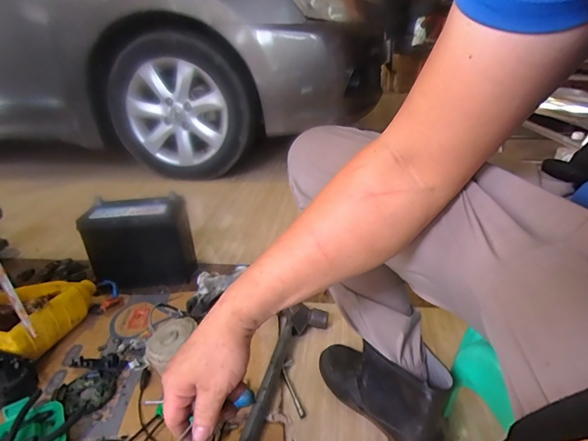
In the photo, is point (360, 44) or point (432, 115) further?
point (360, 44)

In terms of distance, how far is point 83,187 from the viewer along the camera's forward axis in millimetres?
1538

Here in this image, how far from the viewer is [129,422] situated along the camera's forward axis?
1.953ft

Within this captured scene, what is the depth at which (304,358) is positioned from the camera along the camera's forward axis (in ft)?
2.386

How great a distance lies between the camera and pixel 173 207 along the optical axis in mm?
890

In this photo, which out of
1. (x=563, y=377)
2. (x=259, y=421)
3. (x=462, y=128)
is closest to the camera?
(x=563, y=377)

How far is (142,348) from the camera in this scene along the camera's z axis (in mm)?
726

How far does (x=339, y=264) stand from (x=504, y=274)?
139mm

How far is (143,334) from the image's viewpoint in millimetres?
770

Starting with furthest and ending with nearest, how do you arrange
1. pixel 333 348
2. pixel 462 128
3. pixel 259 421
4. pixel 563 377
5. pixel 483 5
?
pixel 333 348 > pixel 259 421 > pixel 462 128 > pixel 483 5 > pixel 563 377

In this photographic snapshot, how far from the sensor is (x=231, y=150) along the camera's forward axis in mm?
1679

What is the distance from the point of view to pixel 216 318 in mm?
343

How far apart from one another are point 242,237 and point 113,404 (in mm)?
651

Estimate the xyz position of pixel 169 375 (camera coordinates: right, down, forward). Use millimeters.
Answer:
(-113, 140, 333)

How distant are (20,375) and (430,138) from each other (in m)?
0.739

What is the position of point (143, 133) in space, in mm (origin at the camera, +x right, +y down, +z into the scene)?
(-646, -372, 1574)

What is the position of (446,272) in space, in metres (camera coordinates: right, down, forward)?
(0.147, 0.050, 0.354)

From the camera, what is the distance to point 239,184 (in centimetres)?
163.6

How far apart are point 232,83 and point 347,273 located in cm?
148.8

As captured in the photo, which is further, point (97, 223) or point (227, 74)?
point (227, 74)

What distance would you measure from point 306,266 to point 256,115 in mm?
1766

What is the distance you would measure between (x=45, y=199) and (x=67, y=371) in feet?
3.542
